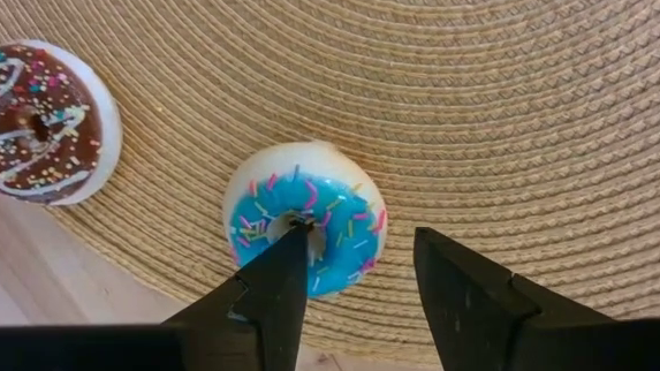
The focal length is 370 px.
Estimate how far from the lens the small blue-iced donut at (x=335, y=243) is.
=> 10.3cm
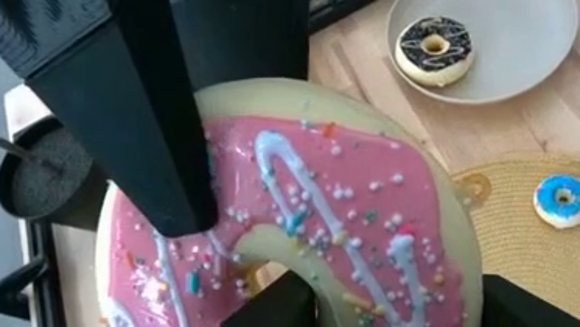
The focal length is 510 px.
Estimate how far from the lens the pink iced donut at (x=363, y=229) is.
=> 7.9cm
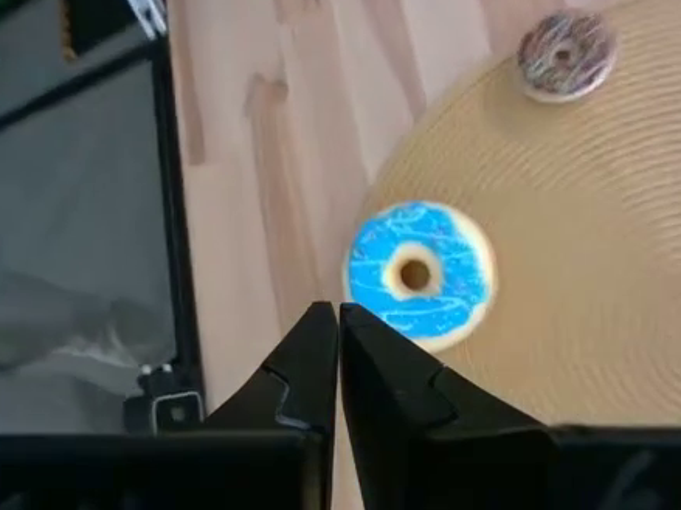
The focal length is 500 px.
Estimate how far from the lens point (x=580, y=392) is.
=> 26.5cm
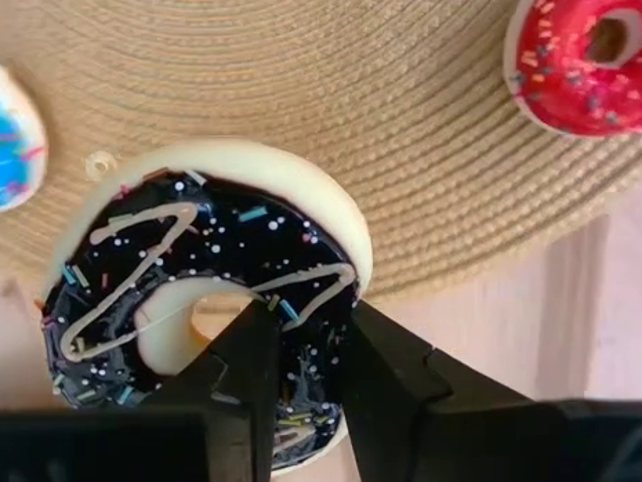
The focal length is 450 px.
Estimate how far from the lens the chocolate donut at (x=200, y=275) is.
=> 8.9cm
